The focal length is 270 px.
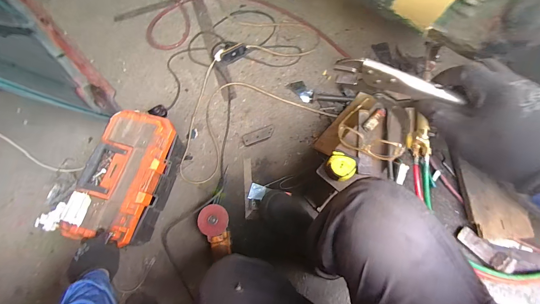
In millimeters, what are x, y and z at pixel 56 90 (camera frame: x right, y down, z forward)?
(-743, -213, 951)

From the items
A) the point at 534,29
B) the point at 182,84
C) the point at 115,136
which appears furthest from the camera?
the point at 182,84

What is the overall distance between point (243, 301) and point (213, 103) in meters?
0.740

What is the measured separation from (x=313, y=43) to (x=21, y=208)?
1.268 metres

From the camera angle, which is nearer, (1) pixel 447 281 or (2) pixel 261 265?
(1) pixel 447 281

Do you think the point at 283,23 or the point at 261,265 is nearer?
the point at 261,265

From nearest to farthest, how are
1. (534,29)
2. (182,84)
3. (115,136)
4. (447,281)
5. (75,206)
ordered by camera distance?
(447,281) < (534,29) < (75,206) < (115,136) < (182,84)

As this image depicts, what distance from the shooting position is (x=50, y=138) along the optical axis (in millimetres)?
996

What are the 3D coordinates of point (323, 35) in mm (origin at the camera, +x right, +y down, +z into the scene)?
(224, -484, 1139)

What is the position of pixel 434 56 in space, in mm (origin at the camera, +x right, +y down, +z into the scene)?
(638, -372, 1060)

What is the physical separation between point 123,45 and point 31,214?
766mm

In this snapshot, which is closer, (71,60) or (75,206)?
(75,206)

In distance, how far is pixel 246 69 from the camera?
1116 millimetres

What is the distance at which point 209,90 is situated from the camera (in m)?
1.099

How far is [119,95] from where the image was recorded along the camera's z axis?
1088 millimetres

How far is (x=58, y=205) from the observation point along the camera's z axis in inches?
36.24

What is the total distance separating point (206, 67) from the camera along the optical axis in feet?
3.730

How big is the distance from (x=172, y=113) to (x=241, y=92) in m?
0.278

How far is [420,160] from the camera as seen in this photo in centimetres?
67.4

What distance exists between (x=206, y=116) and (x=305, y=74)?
16.58 inches

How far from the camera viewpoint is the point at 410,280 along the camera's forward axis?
0.321 metres

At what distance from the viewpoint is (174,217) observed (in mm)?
898

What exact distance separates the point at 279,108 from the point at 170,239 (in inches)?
23.13
